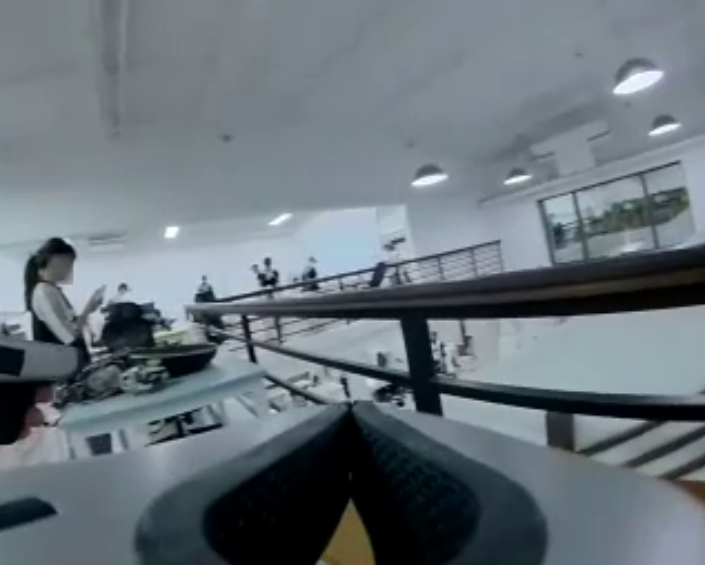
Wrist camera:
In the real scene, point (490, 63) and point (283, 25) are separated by 2.51 meters, point to point.
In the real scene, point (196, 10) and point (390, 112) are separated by 2.86 meters, point to point.
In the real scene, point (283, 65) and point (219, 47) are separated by 0.73 meters, point to point.
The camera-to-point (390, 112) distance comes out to 4.26 meters.
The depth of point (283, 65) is 3.06 meters.
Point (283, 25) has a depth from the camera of 2.49 meters.
